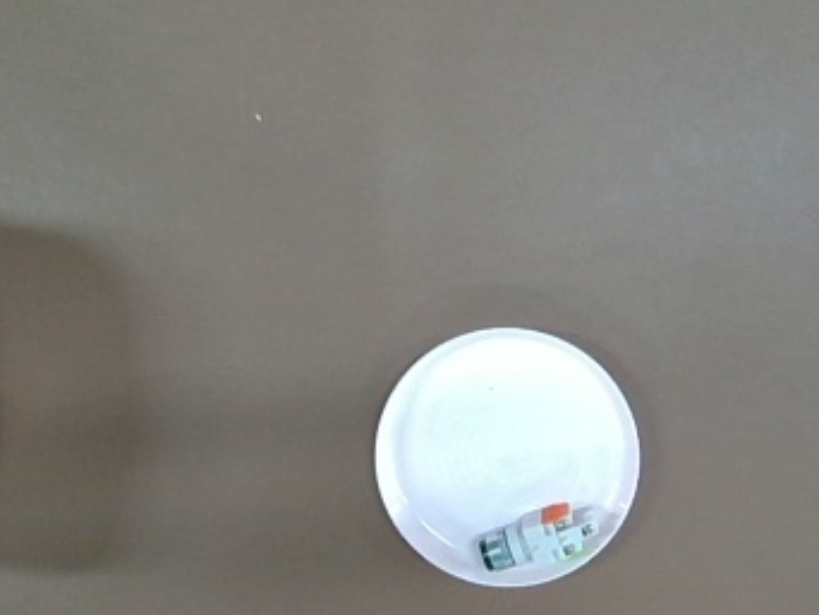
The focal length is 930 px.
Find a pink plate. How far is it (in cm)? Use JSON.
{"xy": [463, 427], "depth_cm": 65.7}
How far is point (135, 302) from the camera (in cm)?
65.7
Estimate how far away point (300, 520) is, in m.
0.68
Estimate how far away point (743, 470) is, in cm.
65.7
